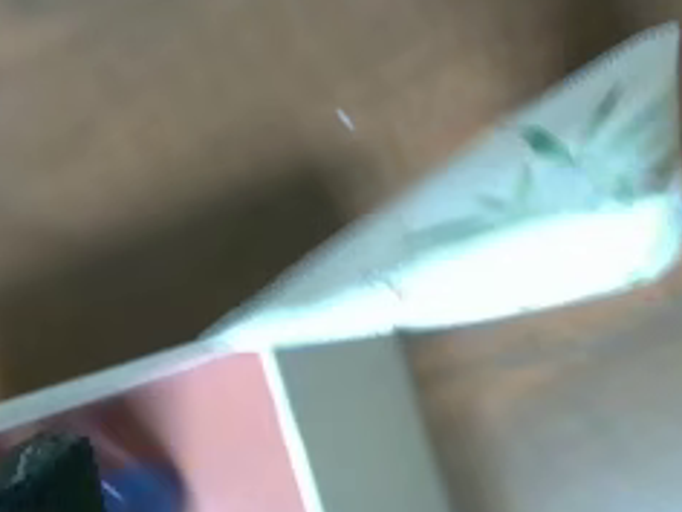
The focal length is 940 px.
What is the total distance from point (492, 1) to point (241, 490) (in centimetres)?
21.0

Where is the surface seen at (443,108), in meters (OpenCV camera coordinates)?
(0.038, -0.054, 0.339)

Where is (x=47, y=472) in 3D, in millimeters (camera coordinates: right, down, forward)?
(-27, 20, 93)

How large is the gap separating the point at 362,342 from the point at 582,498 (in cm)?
9.3

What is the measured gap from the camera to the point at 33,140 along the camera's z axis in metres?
0.42

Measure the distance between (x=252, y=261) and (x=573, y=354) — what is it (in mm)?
130

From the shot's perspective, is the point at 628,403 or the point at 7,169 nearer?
the point at 628,403

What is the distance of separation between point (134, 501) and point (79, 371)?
0.06m

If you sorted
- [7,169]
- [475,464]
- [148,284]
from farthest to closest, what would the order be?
[7,169]
[148,284]
[475,464]

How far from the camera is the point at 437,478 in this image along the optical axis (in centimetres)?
34.2

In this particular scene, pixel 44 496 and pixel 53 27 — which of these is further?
pixel 53 27

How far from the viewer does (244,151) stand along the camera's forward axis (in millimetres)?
375

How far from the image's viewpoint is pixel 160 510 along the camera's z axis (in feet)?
1.27

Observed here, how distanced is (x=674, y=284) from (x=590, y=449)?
64mm

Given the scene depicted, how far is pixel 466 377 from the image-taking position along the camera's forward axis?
1.112 feet

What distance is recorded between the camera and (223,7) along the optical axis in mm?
377

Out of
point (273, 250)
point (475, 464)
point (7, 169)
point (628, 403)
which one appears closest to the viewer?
point (628, 403)

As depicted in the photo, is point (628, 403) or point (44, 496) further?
point (628, 403)

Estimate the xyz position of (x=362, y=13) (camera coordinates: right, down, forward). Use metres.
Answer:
(0.009, -0.092, 0.352)

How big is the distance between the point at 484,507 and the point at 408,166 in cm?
12.5

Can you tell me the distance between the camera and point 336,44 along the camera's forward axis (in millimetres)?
357

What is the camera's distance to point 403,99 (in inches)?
13.62

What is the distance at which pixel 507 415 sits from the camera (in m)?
0.33
